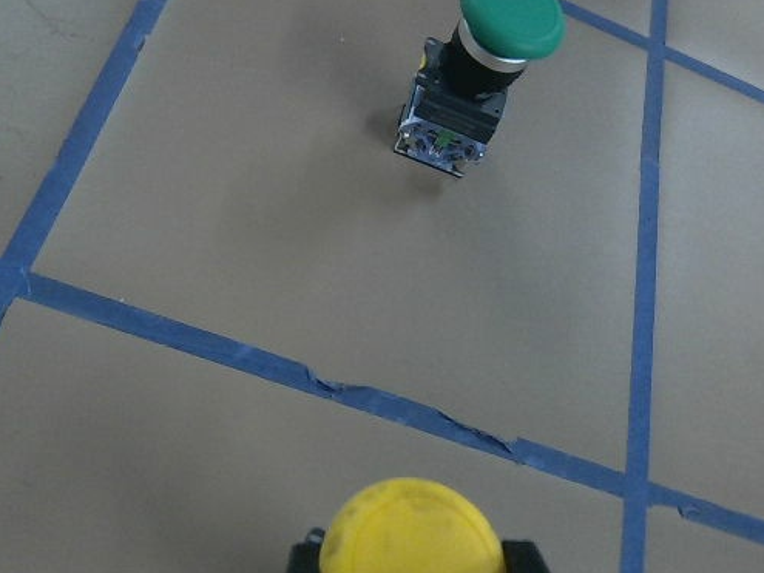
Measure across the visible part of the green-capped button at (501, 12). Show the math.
True size: about 3.6 cm
Edges: (462, 12), (561, 12)
Size in pixels = 561 - 462 = 99 px
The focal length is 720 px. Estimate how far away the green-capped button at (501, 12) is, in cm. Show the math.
Depth = focal length * true size / size in pixels = 720 * 3.6 / 99 = 26.2 cm
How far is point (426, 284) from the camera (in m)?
0.283
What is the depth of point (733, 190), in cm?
35.1
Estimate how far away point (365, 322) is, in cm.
26.9
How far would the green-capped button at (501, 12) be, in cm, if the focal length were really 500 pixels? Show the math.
Depth = focal length * true size / size in pixels = 500 * 3.6 / 99 = 18.2 cm
